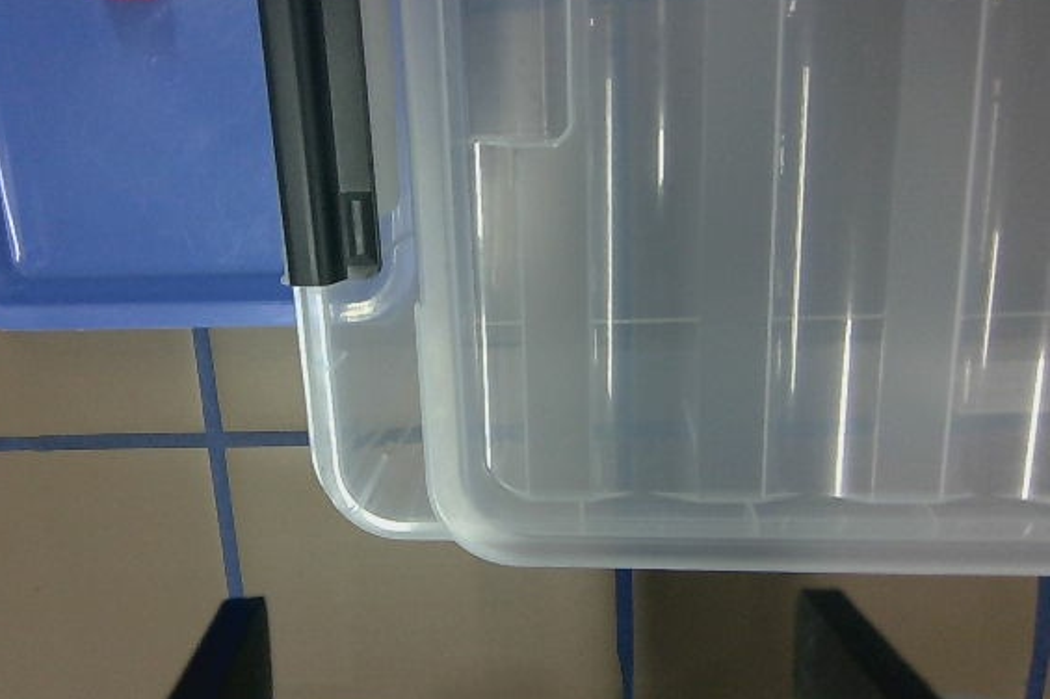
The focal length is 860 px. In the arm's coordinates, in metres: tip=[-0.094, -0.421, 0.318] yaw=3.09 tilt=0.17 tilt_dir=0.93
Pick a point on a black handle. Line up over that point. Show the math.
Black handle: pixel (315, 60)
Where the gripper would land: (539, 272)
Error right in the image ≈ -0.068 m
Error up in the image ≈ 0.104 m
Image right, in the arm's axes = (cos(yaw), sin(yaw)) = (cos(3.09), sin(3.09)) = (-0.999, 0.052)
Image up, in the arm's axes = (-sin(yaw), cos(yaw)) = (-0.052, -0.999)
Move = error right × image right + error up × image up = -0.068 × (-0.999, 0.052) + 0.104 × (-0.052, -0.999) = (0.063, -0.107) m
Goal = tip + move = (-0.094, -0.421) + (0.063, -0.107) = (-0.031, -0.528) m
Length of the move = √(0.063² + (-0.107)²) = 0.124 m
Lined up before moving (within 0.02 m)? 0.124 ≥ 0.02, so no
